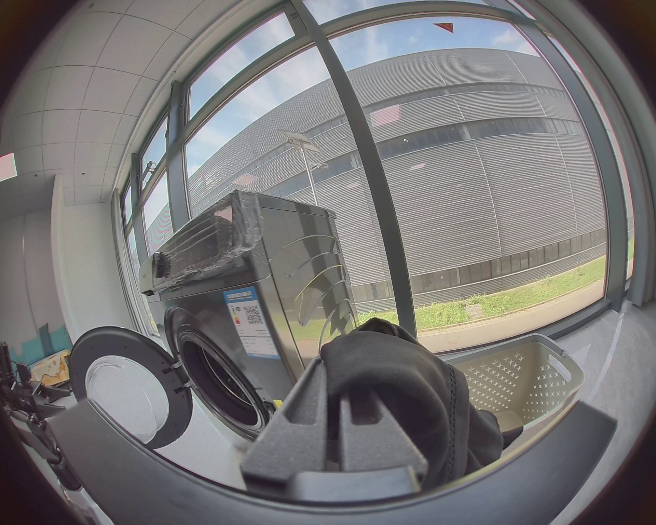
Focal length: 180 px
What's the camera's distance to point <190, 289>, in cm? No need to be exact. Just the number.
27
Which is further into the scene, point <202, 197> or point <373, 126>?
point <202, 197>
Need the farther of point <460, 136> and point <202, 407> from the camera.
point <460, 136>
